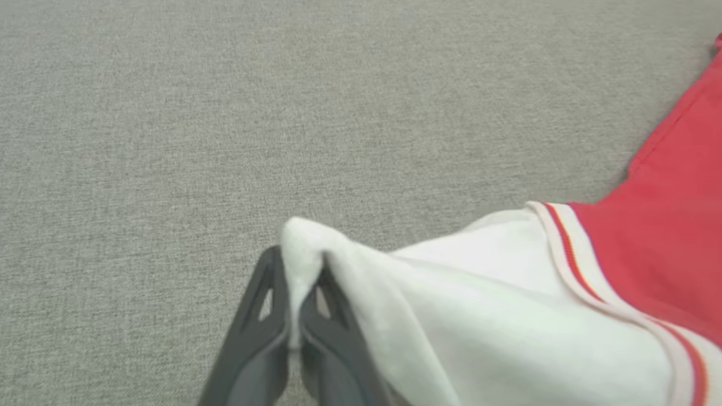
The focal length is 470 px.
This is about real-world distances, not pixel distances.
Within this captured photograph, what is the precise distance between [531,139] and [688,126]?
3.36 inches

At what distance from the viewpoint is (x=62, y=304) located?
0.483 ft

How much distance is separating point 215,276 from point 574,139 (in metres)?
0.19

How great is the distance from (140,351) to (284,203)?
3.22 inches

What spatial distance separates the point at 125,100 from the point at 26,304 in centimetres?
12.0

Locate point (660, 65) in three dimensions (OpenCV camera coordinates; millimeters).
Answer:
(181, -83, 318)

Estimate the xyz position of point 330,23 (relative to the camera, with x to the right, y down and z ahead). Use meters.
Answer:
(-0.021, -0.117, 0.308)

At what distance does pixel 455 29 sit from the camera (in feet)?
1.05

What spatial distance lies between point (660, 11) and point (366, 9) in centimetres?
23.1

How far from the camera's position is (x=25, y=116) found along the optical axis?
20.7 centimetres

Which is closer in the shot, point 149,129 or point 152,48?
point 149,129

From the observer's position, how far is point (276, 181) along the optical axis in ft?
0.66

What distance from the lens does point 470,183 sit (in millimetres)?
218

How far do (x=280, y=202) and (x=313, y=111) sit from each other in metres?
0.06

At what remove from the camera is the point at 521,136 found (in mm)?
246

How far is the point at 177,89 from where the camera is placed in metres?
0.23

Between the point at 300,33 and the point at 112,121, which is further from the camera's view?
the point at 300,33

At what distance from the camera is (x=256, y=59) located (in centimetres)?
26.4

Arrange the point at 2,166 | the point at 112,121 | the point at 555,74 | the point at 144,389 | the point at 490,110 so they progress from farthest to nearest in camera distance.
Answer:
the point at 555,74
the point at 490,110
the point at 112,121
the point at 2,166
the point at 144,389

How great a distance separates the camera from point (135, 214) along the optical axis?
0.580 feet

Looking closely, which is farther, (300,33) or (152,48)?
(300,33)

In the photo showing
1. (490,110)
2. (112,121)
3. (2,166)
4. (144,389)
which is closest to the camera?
(144,389)

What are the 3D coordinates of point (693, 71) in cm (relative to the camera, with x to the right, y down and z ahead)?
(20.2, -8.0, 32.1)
